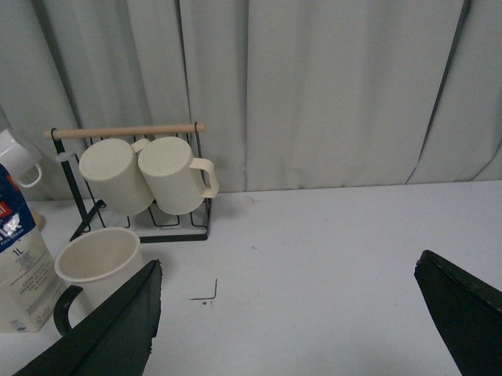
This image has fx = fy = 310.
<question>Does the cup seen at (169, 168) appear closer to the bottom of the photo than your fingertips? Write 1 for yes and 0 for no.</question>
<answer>0.</answer>
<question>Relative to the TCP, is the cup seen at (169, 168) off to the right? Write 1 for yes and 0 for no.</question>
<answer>0</answer>
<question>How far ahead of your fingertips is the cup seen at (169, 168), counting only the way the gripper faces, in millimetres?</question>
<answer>~302 millimetres.</answer>
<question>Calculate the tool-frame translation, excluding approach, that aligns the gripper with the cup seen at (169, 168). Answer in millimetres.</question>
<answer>Left by 118 millimetres and down by 112 millimetres.</answer>
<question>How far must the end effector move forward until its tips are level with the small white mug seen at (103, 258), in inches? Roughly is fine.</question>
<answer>~9 inches.</answer>
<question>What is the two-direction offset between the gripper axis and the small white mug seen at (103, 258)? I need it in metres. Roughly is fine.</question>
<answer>Left by 0.21 metres and down by 0.21 metres.</answer>
